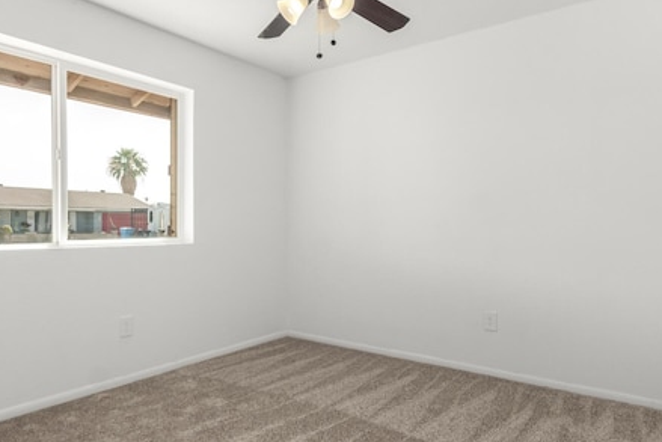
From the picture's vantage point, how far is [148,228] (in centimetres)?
337

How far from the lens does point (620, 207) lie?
9.27 ft

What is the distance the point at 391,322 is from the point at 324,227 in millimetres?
1014

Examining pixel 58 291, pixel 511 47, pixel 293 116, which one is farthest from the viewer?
pixel 293 116

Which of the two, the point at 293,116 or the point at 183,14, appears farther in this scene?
the point at 293,116

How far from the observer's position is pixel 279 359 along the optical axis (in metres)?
3.57

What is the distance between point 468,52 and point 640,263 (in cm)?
178

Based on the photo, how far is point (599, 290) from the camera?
2.89 metres

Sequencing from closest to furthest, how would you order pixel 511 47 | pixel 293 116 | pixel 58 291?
pixel 58 291 < pixel 511 47 < pixel 293 116

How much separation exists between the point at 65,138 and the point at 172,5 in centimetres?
108

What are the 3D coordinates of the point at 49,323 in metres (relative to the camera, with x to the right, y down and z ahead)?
(-1.66, 0.60, 2.60)

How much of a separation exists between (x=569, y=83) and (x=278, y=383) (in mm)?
2699

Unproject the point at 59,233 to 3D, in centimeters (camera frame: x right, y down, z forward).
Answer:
(-170, 8, 277)

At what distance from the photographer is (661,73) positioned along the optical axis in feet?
8.88

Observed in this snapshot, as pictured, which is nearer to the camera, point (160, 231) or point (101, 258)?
point (101, 258)

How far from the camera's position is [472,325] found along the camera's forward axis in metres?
3.35

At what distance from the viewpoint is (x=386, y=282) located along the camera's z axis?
3.77m

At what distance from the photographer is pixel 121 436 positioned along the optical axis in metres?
2.23

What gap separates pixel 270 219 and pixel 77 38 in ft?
6.85

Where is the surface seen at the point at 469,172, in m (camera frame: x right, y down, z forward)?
(1.00, -0.35, 3.37)

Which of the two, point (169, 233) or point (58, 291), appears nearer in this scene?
point (58, 291)

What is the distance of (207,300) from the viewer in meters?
3.59

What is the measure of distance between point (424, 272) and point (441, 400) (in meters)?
1.04
